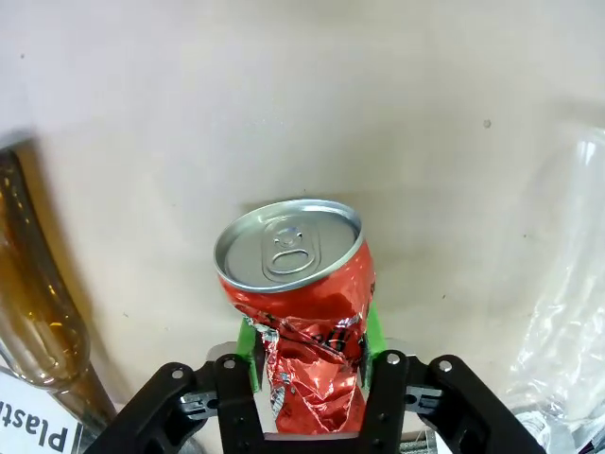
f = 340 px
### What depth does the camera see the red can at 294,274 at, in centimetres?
Around 11.2 cm.

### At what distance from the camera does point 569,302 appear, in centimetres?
Roughly 17.5 cm.

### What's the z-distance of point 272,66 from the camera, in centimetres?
It's roughly 11.7 cm from the lens.

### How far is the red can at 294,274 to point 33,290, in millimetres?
The distance is about 126 mm.

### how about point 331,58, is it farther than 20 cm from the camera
No.

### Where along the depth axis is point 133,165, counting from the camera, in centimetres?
It's 13.3 cm away.

